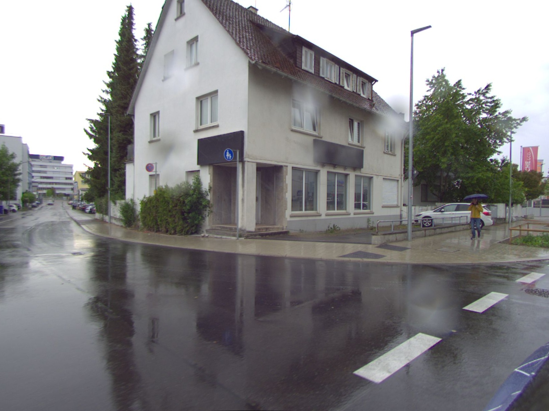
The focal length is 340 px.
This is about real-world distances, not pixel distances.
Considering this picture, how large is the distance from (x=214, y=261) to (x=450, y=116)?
2230 cm

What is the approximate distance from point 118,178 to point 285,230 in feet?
50.9

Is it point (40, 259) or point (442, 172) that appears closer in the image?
point (40, 259)

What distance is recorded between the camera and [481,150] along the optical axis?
2706 centimetres

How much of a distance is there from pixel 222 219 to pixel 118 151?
13936 millimetres

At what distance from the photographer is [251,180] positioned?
12.9 meters

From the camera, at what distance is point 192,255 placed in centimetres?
1451

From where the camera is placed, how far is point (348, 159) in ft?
58.4

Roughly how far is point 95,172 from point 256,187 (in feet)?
69.4

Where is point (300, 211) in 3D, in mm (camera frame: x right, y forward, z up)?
(1122, 15384, -270)

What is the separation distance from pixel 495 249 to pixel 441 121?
16044 mm

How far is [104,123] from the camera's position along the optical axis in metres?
28.1

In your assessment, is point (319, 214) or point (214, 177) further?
point (319, 214)

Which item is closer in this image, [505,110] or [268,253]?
[268,253]

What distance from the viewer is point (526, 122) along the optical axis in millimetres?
25854

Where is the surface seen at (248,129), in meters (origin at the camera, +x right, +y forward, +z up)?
(-1.00, 12.76, 2.75)

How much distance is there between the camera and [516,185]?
30.8 m

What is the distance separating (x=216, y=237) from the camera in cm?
1302

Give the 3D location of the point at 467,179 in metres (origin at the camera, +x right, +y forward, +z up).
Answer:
(14.27, 26.29, 1.87)

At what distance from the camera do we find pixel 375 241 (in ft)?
39.4

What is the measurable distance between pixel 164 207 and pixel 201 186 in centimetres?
195

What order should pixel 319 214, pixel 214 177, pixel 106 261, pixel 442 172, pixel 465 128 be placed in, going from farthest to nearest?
1. pixel 442 172
2. pixel 465 128
3. pixel 319 214
4. pixel 214 177
5. pixel 106 261

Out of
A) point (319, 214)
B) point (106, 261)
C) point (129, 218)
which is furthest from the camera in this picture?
point (129, 218)
